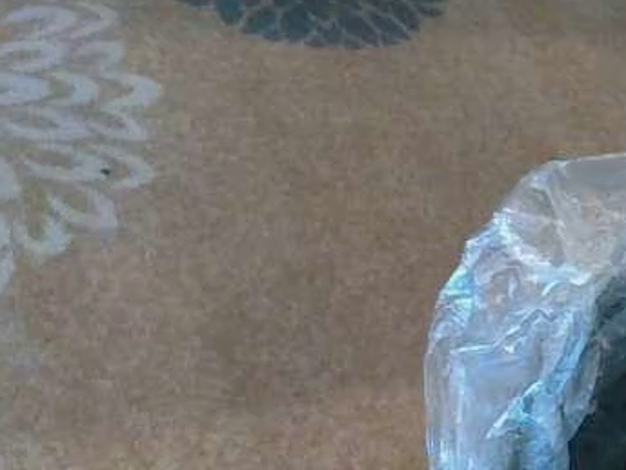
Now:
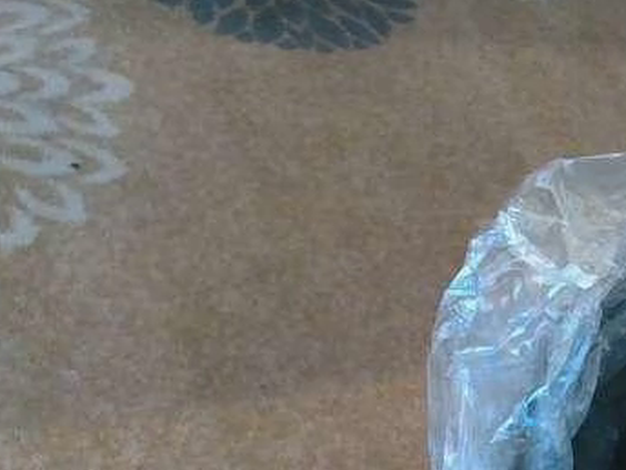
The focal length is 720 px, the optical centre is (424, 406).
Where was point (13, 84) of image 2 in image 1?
[44, 90]
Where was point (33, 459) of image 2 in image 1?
out of view
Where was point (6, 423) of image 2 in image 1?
[41, 434]
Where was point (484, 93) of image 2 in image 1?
[516, 87]
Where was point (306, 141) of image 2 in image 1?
[336, 141]
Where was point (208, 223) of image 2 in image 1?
[239, 227]
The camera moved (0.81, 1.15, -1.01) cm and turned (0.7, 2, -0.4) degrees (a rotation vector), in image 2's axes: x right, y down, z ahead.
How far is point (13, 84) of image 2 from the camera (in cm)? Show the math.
Same point in image 1: (44, 90)
Lens distortion: small
Corrected for the turn = (44, 90) rotated by (-0.7, -2, 0.4) degrees = (16, 92)
Parallax in y = 92 - 84 = 8 px, too small to triangulate
Depth ≈ 58.9 cm
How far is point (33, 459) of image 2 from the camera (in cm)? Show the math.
Same point in image 1: out of view, so can't triangulate
Depth ≈ 45.4 cm
